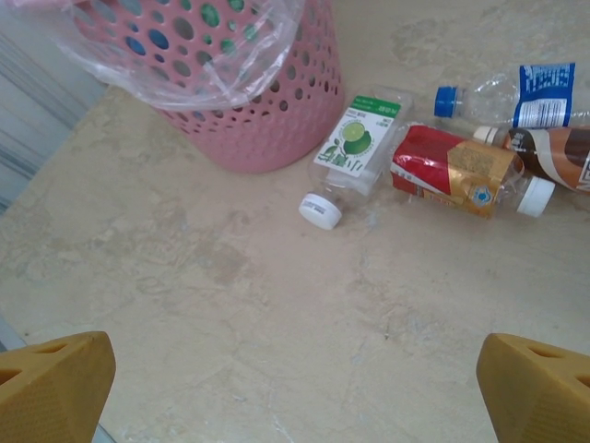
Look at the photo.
> Would 'it's to the right of the blue-cap bottle located at (506, 96)' be a correct hint for locating the lime-label bottle located at (356, 144) in this photo?
no
> Relative to the red bottle located at (451, 171), which way, right or left in the camera view, is the gripper's sideways misalignment?
left
> From the camera's view, can you rule out the brown bottle located at (554, 151) being to the left of the lime-label bottle located at (356, 144)?
yes
> To bring the red bottle located at (451, 171) into the middle of the view after focusing on the brown bottle located at (554, 151), should I tell the operator to pan left or right?
left
